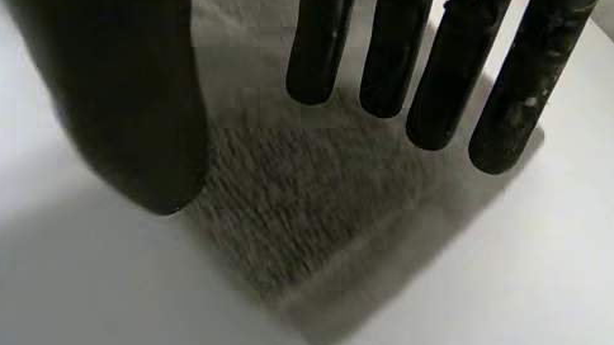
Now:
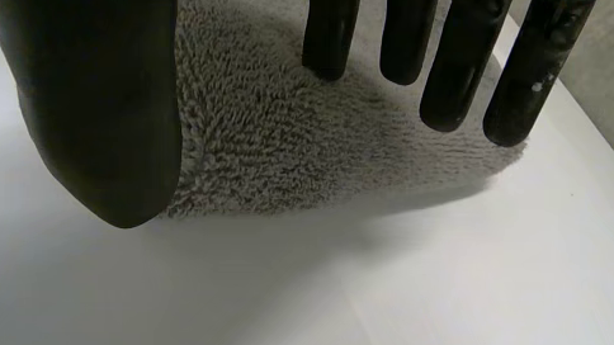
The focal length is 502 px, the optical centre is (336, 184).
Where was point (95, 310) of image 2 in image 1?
out of view
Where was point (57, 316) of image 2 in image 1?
out of view
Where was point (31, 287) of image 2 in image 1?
out of view
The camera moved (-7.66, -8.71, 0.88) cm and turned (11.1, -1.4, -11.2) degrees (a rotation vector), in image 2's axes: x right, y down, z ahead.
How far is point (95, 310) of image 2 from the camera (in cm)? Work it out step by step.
Match in image 1: out of view, so can't triangulate
Depth ≈ 15.4 cm
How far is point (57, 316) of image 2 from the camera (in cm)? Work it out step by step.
Match in image 1: out of view, so can't triangulate
Depth ≈ 14.8 cm
